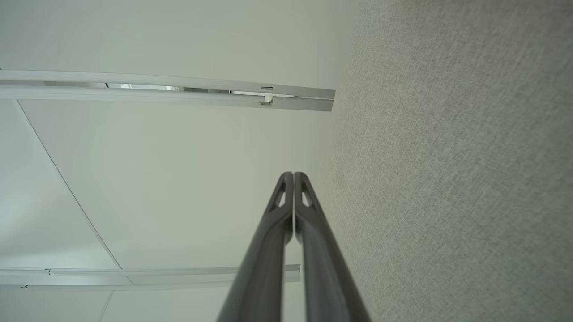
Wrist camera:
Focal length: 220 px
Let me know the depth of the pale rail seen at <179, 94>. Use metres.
0.690 metres.
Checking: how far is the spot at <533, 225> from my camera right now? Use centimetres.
10.5 centimetres.
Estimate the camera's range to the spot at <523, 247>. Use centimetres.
10.9 centimetres.
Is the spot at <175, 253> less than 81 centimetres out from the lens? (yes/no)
No.
